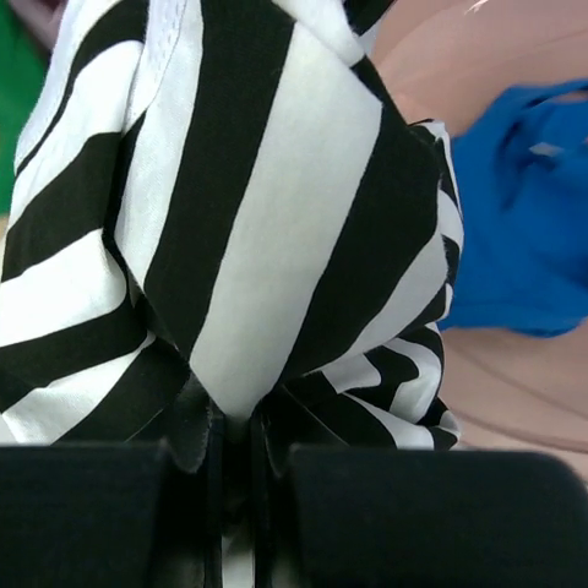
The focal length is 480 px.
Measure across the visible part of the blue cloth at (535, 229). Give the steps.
Actual size: about 21.9 cm
Opposite edges: (535, 87), (535, 335)
Apparent size = 335 - 87 = 248 px
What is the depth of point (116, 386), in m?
0.10
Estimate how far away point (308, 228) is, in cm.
8.3
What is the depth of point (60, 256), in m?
0.10
